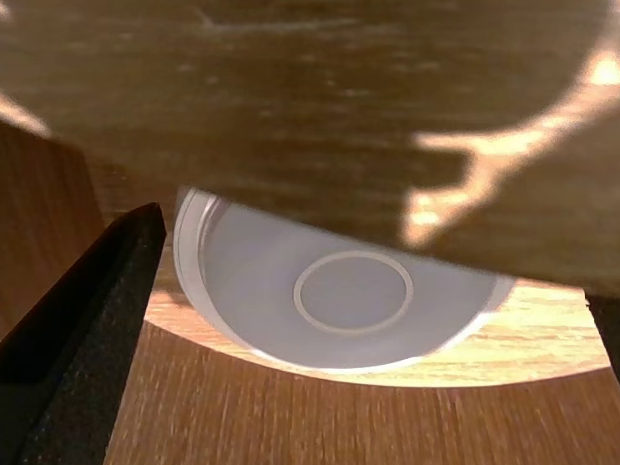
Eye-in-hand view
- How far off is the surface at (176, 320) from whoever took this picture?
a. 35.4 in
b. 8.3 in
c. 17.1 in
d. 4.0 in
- b
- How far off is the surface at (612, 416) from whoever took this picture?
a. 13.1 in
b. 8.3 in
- b
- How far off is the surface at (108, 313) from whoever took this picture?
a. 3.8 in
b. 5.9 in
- a
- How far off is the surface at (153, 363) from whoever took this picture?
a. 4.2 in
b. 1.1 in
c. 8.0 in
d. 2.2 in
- c
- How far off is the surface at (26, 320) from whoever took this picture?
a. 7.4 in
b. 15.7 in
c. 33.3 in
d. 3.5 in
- d
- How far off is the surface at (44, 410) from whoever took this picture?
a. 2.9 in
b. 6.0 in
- a
